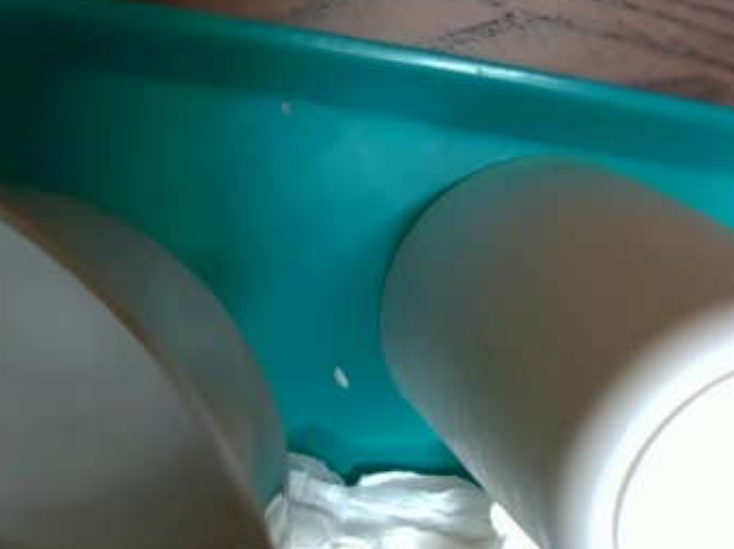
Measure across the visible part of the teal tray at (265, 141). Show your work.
Real size ≈ 10.0 cm
Edge pixels: (297, 448), (369, 43)
Size in pixels = √((369 - 297)² + (448 - 43)²) = 411 px
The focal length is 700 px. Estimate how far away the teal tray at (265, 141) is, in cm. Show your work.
Distance = focal length × real size / size in pixels = 700 × 10.0 / 411 = 17.0 cm
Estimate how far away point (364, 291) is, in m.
0.17
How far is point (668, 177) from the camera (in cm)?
16.6
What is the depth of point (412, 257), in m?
0.16
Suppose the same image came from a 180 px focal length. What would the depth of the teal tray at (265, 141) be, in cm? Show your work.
Distance = focal length × real size / size in pixels = 180 × 10.0 / 411 = 4.4 cm
